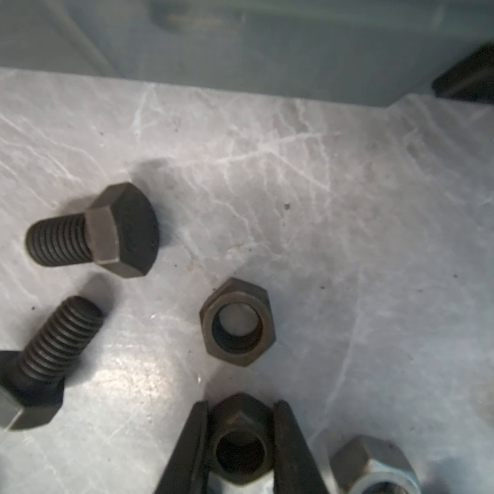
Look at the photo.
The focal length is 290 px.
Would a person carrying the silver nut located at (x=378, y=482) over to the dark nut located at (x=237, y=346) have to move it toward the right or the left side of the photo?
Left.
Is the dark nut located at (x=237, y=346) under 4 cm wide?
Yes.
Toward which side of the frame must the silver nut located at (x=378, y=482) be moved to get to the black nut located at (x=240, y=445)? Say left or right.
Left.
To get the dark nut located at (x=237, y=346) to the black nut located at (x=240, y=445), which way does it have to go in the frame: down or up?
Down.
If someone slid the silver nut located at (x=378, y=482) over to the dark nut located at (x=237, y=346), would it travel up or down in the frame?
Up.
